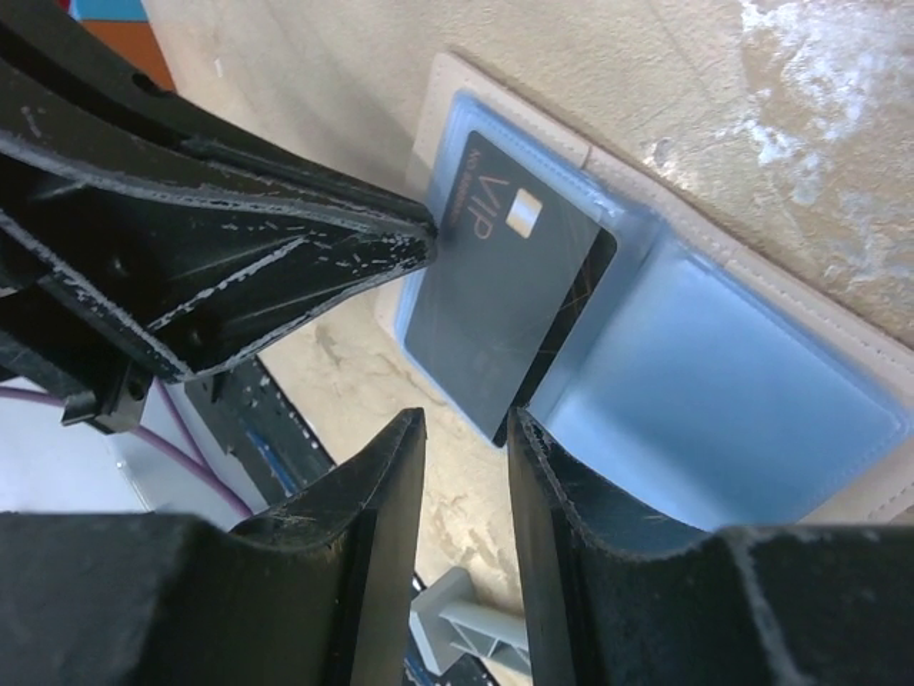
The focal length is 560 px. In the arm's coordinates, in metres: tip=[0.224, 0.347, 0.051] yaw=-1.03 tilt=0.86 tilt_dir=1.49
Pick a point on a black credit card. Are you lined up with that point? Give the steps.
Black credit card: pixel (519, 267)
Spot straight below the gripper: (526, 385)
Error right in the image ≈ -0.004 m
Error up in the image ≈ 0.035 m
Image right, in the arm's axes = (cos(yaw), sin(yaw)) = (cos(-1.03), sin(-1.03)) = (0.515, -0.857)
Image up, in the arm's axes = (-sin(yaw), cos(yaw)) = (0.857, 0.515)
Move = error right × image right + error up × image up = -0.004 × (0.515, -0.857) + 0.035 × (0.857, 0.515) = (0.028, 0.021) m
Target = tip + move = (0.224, 0.347) + (0.028, 0.021) = (0.252, 0.368) m
Length of the move = √(0.028² + 0.021²) = 0.035 m
Lined up (within 0.02 m)? 0.035 ≥ 0.02, so no
